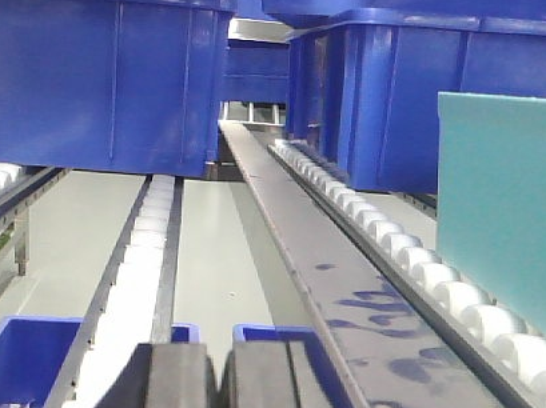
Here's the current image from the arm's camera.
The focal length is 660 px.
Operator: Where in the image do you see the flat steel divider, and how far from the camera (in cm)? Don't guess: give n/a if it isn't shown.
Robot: 355,307, 26 centimeters
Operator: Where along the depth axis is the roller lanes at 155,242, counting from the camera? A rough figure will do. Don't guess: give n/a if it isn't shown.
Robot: I'd estimate 44 centimeters.
